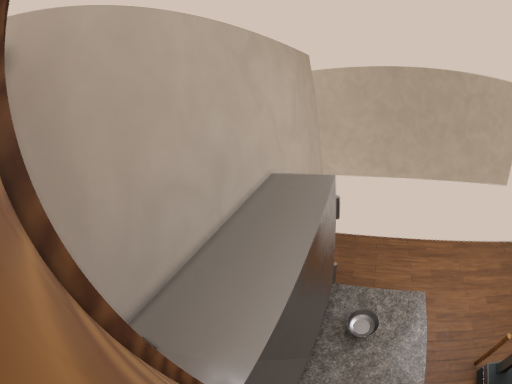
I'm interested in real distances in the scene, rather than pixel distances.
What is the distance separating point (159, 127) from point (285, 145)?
3.553ft

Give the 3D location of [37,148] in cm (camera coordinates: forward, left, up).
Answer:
(28.6, 47.5, 9.5)

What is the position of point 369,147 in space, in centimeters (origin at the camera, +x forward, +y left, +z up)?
(486.6, -289.0, 113.3)

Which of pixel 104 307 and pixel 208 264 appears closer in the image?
pixel 104 307

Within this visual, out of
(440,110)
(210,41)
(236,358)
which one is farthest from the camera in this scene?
(440,110)

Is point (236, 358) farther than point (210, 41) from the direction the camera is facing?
No

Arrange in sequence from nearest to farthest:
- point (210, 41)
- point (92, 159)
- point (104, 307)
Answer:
point (104, 307), point (92, 159), point (210, 41)

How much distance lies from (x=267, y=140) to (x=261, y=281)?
0.887 metres

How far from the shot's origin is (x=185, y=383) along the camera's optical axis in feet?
0.700

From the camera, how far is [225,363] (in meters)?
0.379

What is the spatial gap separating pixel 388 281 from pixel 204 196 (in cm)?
282.9

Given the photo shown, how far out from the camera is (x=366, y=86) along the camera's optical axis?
419.2 centimetres

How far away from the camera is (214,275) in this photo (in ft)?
2.147

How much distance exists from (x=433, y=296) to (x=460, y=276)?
0.651 metres

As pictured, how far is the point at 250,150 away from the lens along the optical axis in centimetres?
110.0

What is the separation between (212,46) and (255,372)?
112.9 centimetres

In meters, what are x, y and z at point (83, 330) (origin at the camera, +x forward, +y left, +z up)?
(0.062, 0.081, -0.065)

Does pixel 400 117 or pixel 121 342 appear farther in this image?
pixel 400 117

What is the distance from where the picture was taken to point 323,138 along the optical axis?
17.517ft

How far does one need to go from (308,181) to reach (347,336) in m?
1.120

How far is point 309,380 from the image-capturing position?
0.945m

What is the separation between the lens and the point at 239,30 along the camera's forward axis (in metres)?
0.920

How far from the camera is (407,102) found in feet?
12.717
